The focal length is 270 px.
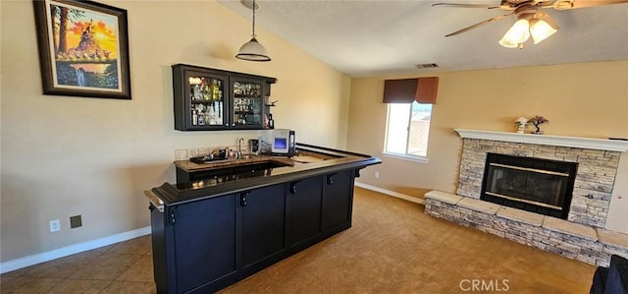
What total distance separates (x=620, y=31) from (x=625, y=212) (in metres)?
2.03

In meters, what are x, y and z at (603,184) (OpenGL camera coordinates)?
(3.41, -0.44, -3.18)

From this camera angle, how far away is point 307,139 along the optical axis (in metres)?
4.91

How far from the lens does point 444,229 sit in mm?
3656

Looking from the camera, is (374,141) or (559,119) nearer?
(559,119)

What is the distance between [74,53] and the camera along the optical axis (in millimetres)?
2529

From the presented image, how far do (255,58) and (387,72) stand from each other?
274 centimetres

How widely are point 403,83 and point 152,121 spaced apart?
3.90 metres

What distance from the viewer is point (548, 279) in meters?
2.62

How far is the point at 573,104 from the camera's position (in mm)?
3326

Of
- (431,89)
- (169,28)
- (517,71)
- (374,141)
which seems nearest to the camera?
(169,28)

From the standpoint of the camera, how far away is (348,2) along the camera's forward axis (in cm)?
286

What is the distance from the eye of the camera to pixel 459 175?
14.0 ft

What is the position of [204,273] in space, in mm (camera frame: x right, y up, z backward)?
(-853, -986, -2107)

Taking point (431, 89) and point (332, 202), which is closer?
point (332, 202)

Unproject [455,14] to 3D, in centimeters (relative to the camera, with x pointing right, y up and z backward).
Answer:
(142, 133, -271)

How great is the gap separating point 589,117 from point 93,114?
5.52 meters

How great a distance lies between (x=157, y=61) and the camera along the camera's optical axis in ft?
9.86

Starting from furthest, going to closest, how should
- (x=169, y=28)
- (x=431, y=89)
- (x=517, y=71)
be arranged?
(x=431, y=89), (x=517, y=71), (x=169, y=28)

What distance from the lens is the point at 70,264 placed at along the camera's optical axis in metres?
2.54

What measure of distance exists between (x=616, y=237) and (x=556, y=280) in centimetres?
111

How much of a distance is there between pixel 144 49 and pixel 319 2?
1.95 m

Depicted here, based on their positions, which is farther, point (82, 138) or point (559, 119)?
point (559, 119)
